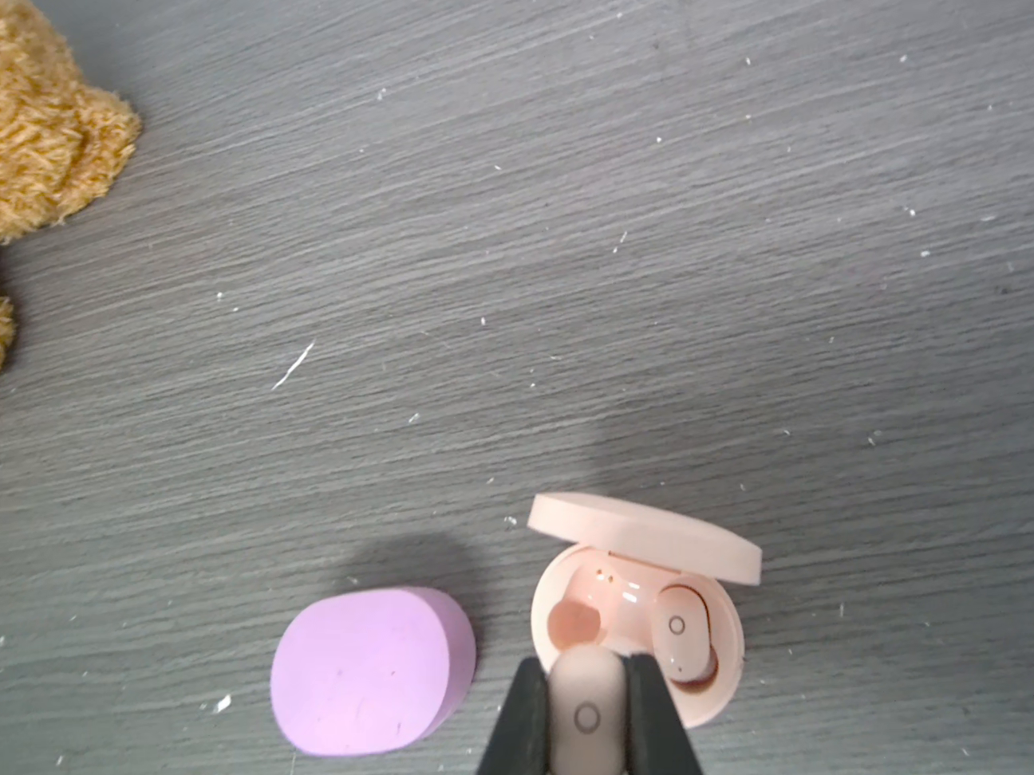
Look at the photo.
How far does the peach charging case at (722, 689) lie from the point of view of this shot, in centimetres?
~13.8 cm
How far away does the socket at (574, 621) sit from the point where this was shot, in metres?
~0.151 m
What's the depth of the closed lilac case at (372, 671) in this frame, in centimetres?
~15.3 cm
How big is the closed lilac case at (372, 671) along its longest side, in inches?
~2.4 in
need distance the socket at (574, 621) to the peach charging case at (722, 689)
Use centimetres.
~4.2 cm
